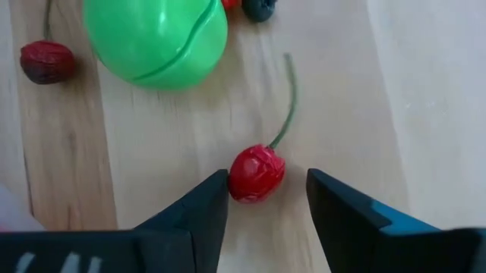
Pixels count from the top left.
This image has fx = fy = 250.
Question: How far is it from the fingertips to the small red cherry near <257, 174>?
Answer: 1.9 centimeters.

